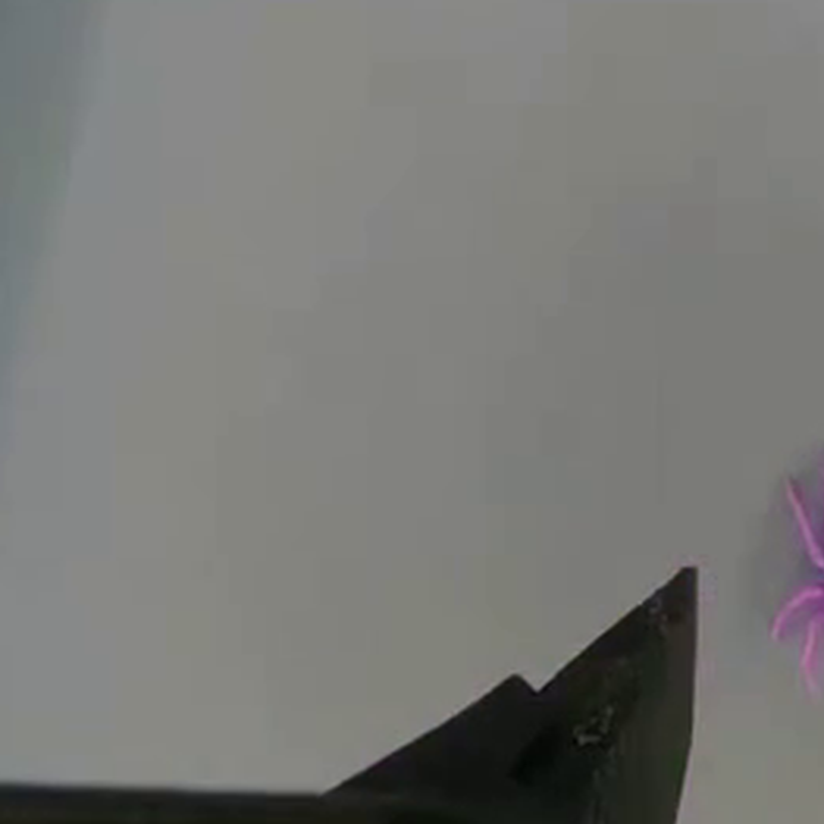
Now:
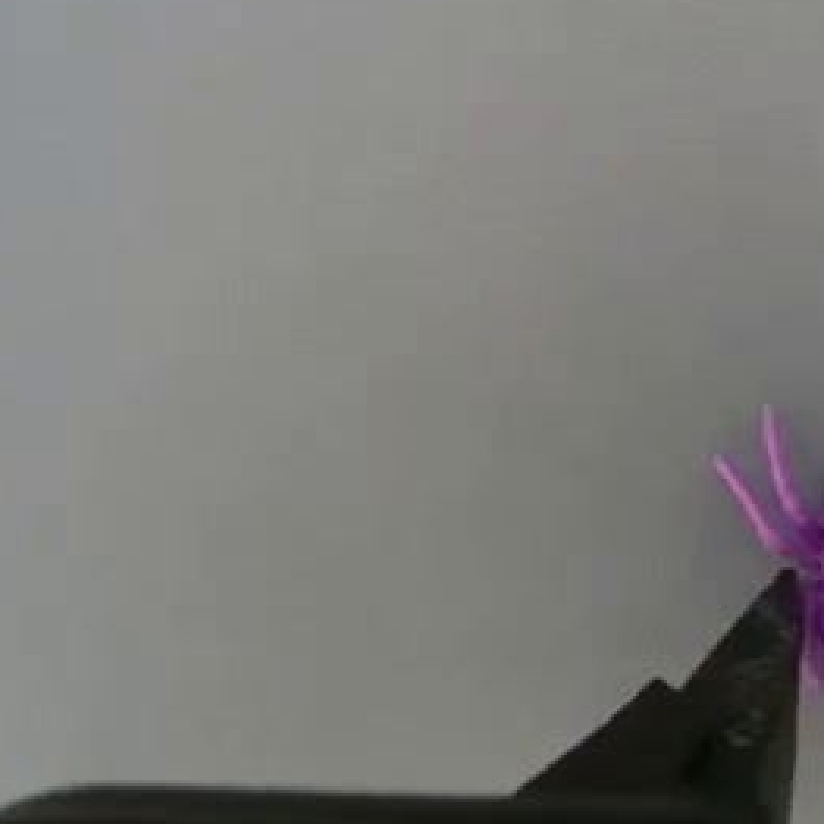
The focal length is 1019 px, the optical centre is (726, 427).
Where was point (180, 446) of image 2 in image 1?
[346, 452]
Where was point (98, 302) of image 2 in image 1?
[280, 343]
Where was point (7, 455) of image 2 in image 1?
[211, 461]
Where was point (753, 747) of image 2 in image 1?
on the gripper
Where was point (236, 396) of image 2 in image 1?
[390, 414]
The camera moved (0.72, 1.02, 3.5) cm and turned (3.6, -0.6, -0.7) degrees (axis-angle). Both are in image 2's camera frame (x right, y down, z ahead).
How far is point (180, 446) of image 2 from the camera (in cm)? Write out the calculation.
Same point in image 1: (346, 452)
Lens distortion: small
With the camera's turn undone = (346, 452) rotated by (-3.6, 0.6, 0.7) degrees = (356, 511)
Shift in x = 356 - 180 = 176 px
Pixels from centre = 356 - 726 = -370 px
Depth = (focal length · move right - pixels from centre · move ahead) / shift = (1019 · 0.72 - (-370) · 3.5) / 176 = (733.68 - (-1295)) / 176 = 2028.68 / 176 = 11.5 cm
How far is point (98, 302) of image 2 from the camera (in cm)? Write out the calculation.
Same point in image 1: (280, 343)
Lens distortion: small
With the camera's turn undone = (280, 343) rotated by (-3.6, 0.6, 0.7) degrees = (295, 402)
Shift in x = 295 - 98 = 197 px
Pixels from centre = 295 - 726 = -431 px
Depth = (focal length · move right - pixels from centre · move ahead) / shift = (1019 · 0.72 - (-431) · 3.5) / 197 = (733.68 - (-1508.5)) / 197 = 2242.18 / 197 = 11.4 cm
